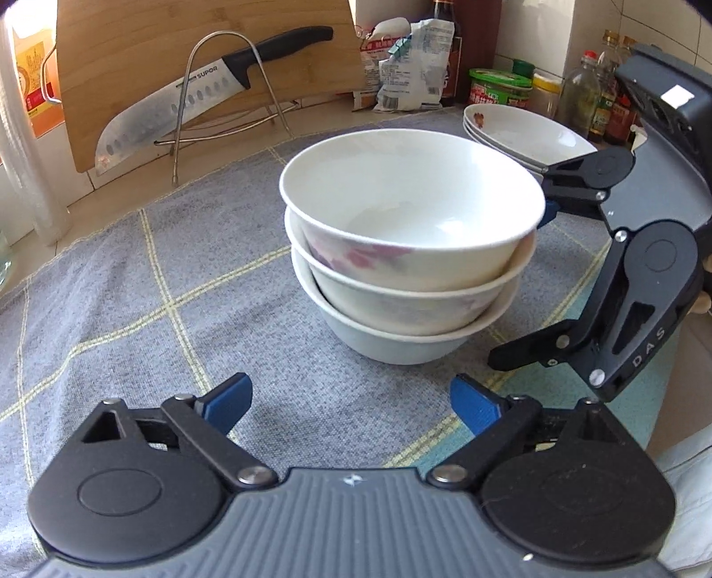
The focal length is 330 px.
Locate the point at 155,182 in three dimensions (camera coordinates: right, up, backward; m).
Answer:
(-0.218, 0.128, -0.304)

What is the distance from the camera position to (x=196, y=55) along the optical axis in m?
0.24

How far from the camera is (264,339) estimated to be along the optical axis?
18.1 centimetres

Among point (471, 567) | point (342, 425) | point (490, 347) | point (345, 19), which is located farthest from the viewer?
point (345, 19)

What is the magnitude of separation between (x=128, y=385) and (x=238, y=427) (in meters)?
0.07

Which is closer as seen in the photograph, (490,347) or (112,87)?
(490,347)

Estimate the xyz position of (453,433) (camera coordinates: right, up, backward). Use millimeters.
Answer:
(48, -64, -144)

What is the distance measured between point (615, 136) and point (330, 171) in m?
0.68

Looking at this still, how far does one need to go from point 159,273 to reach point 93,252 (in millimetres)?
94

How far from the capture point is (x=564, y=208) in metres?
0.17

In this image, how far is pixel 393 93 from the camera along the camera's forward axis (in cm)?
40.3

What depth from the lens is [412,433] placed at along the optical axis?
0.15 metres

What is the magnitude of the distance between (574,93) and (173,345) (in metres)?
0.61

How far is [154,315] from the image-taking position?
0.619 feet

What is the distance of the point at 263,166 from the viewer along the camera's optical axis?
0.31 m

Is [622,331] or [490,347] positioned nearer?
[622,331]

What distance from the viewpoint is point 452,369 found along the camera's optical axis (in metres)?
0.17

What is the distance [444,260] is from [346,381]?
0.305 feet

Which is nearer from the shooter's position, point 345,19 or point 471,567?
point 471,567

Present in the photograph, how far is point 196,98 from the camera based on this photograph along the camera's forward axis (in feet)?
0.87

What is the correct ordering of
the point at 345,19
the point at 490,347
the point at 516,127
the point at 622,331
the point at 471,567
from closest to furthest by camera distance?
the point at 471,567
the point at 622,331
the point at 490,347
the point at 345,19
the point at 516,127

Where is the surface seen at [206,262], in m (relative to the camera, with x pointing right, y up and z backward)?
(-0.104, 0.027, -0.221)

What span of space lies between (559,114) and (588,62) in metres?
0.12
